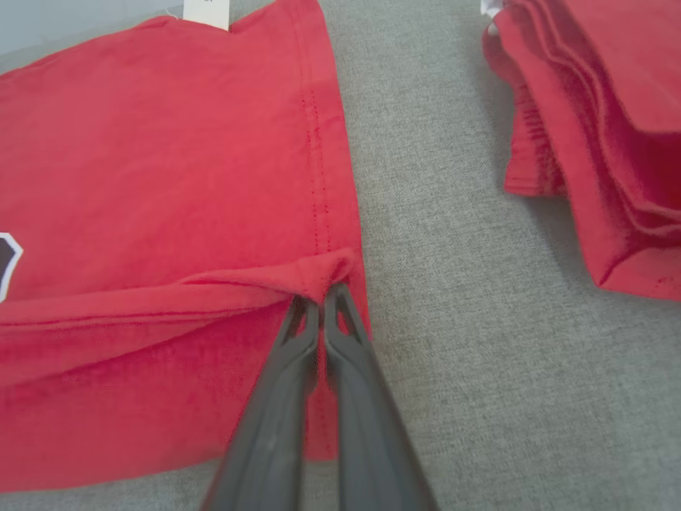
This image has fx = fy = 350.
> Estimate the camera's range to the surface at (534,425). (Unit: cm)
10.4
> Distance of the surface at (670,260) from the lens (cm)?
9.5
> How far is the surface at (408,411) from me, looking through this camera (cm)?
10.7
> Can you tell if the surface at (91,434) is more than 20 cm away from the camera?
No
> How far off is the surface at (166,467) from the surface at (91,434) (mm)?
31
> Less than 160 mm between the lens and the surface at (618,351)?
Yes
